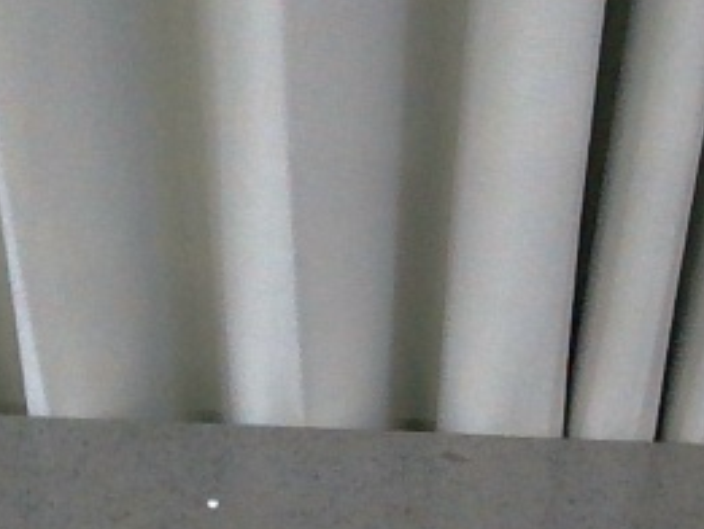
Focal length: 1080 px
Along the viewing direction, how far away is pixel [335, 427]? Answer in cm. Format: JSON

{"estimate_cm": 66.2}

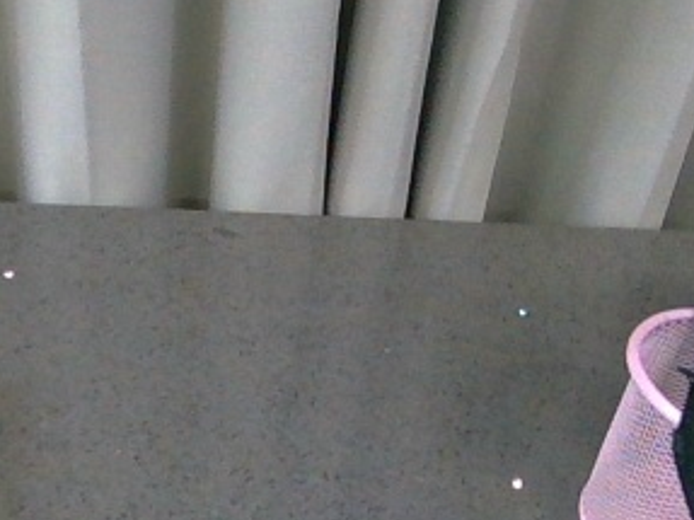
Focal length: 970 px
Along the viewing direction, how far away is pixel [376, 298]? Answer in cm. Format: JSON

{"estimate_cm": 59.9}

